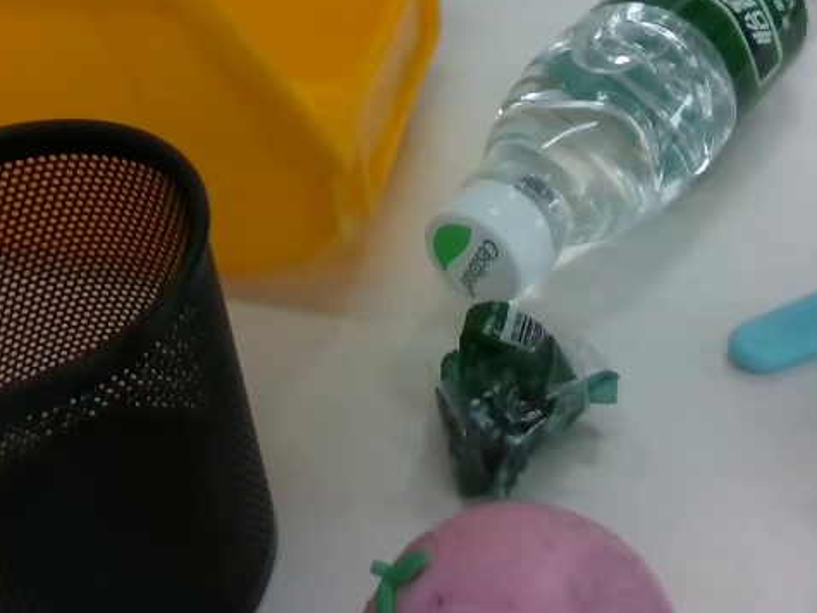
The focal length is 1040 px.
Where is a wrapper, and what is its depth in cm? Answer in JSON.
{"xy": [509, 396], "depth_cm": 25.5}
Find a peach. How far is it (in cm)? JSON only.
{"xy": [522, 575], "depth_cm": 18.6}
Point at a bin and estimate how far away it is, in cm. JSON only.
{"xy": [117, 7], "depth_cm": 27.1}
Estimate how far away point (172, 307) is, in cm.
18.4
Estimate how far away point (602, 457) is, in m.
0.267
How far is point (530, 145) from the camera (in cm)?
29.7
